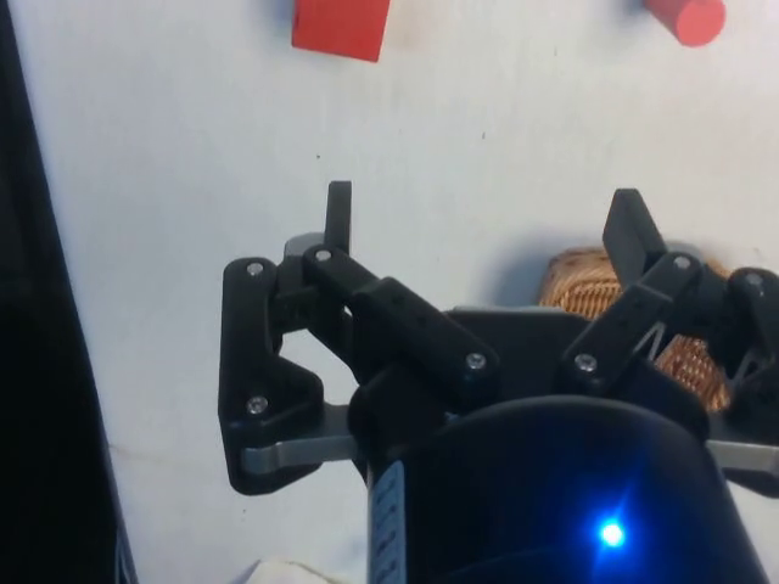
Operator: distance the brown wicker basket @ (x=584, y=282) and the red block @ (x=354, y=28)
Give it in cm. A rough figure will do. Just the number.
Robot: 23
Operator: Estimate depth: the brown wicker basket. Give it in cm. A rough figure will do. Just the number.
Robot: 51
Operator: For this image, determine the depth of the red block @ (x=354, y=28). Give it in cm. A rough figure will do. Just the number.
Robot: 40
